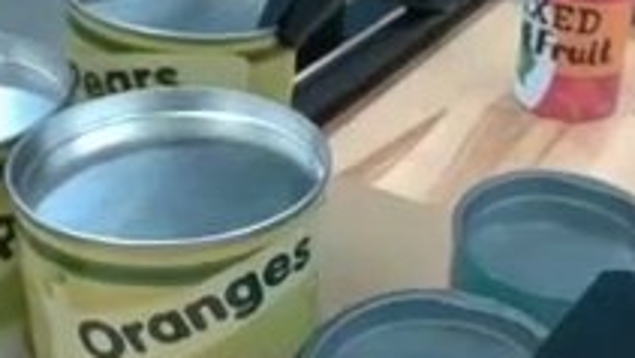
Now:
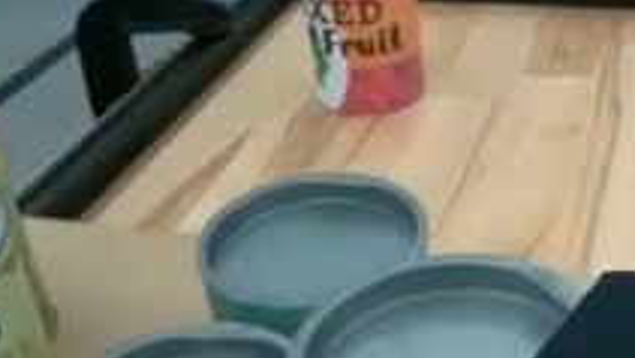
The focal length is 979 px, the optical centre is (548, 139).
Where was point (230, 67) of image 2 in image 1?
[432, 45]
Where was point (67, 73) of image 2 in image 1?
hidden
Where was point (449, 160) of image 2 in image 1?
out of view
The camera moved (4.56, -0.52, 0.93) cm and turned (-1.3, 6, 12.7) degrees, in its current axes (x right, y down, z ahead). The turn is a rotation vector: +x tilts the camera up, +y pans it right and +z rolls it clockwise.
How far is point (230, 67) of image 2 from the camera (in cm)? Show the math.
Same point in image 1: (432, 45)
Lens distortion: small
With the camera's turn undone = (432, 45) rotated by (1.3, -6, -12.7) degrees = (306, 61)
Shift in x = 306 - 230 = 76 px
Pixels from centre = 306 - 548 = -242 px
Depth = (focal length * move right - pixels from centre * move ahead) / shift = (979 * 4.56 - (-242) * 0.93) / 76 = (4464.24 - (-225.06)) / 76 = 4689.3 / 76 = 61.7 cm
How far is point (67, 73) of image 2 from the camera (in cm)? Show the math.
Same point in image 1: hidden, so can't triangulate
Depth by eye ≈ 239.7 cm
